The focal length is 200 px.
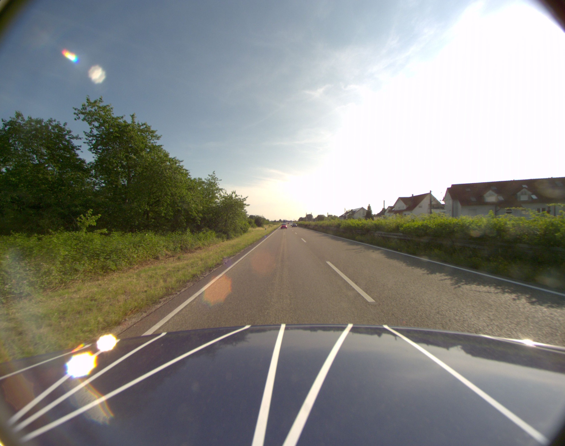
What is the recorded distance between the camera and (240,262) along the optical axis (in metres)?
8.69

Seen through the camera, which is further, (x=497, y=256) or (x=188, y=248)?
(x=188, y=248)

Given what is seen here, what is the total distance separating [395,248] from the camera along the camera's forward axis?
9.82 meters

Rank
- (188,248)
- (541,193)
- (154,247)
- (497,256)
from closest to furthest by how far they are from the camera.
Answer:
1. (497,256)
2. (154,247)
3. (188,248)
4. (541,193)

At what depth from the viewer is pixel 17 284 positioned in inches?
211

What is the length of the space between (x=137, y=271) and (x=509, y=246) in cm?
1347

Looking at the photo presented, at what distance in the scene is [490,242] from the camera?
248 inches

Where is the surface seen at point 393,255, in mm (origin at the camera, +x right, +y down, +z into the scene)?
(5141, 1406, 9241)

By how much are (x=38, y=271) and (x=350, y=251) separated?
12080 mm

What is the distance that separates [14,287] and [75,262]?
2103 mm

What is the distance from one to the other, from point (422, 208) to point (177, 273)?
75.3 m

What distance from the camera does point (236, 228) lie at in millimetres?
25782

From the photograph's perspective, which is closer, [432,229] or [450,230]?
[450,230]

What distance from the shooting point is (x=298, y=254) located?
35.0ft

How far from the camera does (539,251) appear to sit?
4876 millimetres

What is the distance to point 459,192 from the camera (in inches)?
1873

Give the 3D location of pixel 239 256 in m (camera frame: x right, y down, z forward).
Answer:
(-2.26, 1.63, 10.26)

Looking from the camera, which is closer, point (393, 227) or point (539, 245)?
point (539, 245)

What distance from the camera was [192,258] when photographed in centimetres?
1062

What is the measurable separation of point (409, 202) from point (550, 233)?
73.3 m

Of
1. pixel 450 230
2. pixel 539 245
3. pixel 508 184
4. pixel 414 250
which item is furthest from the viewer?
pixel 508 184

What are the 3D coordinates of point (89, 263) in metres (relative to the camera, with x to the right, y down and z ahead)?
(-7.53, 1.48, 7.68)

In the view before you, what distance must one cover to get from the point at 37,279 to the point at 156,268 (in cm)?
350
